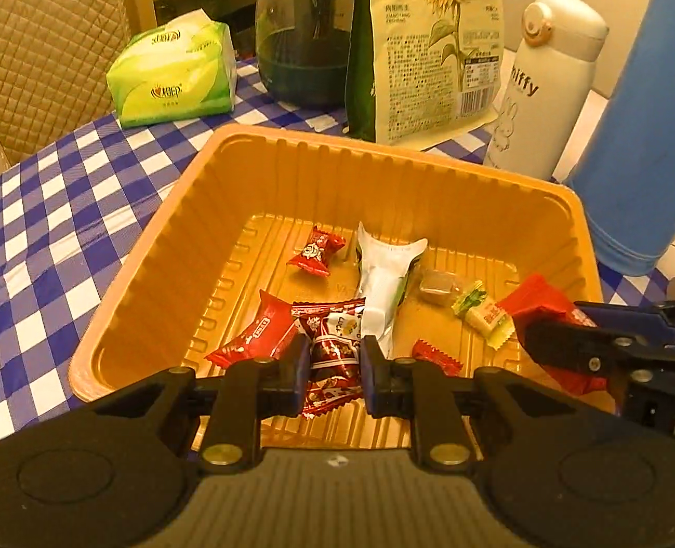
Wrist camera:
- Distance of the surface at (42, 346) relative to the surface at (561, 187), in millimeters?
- About 397mm.
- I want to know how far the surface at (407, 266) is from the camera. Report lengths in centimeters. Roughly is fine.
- 25cm.
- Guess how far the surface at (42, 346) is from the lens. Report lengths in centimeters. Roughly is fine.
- Roughly 22cm from the viewpoint.
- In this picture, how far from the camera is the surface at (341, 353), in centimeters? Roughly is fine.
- Depth: 15cm.
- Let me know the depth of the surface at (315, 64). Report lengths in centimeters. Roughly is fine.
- It's 33cm away.
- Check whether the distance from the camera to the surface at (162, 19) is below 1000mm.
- yes
